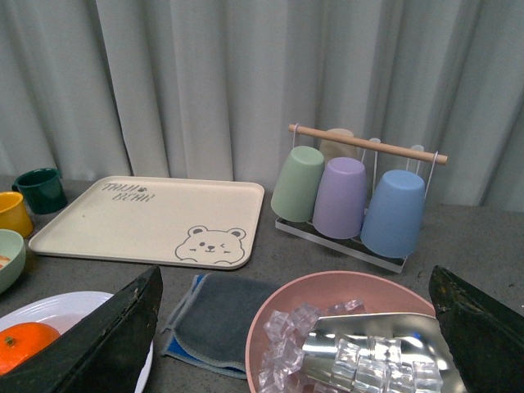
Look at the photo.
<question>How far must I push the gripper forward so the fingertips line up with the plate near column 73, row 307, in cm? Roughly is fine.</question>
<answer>21 cm.</answer>
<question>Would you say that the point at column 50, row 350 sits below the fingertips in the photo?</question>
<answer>Yes.</answer>
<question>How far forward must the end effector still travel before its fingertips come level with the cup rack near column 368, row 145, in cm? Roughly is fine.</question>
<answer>Estimated 40 cm.</answer>
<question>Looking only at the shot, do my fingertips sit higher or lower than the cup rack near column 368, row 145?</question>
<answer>The fingertips are lower in the shot.</answer>
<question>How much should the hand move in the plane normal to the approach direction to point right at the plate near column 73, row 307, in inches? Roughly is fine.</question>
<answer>In the gripper's own frame, pointing the fingers straight at the plate near column 73, row 307 calls for a shift of 10 in to the left and 10 in down.</answer>
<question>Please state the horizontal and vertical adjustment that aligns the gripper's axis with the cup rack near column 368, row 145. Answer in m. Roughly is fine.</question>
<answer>You'd move 0.15 m to the right and 0.11 m down.</answer>
